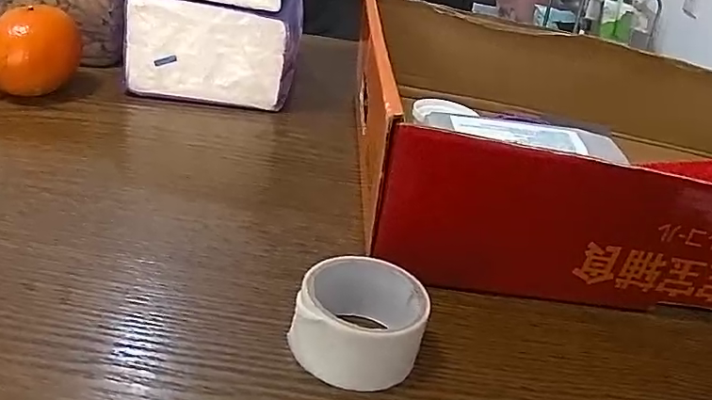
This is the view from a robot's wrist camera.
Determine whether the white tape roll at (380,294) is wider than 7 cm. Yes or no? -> no
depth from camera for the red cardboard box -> 26.6 cm
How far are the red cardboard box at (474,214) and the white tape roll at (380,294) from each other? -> 5.0 cm
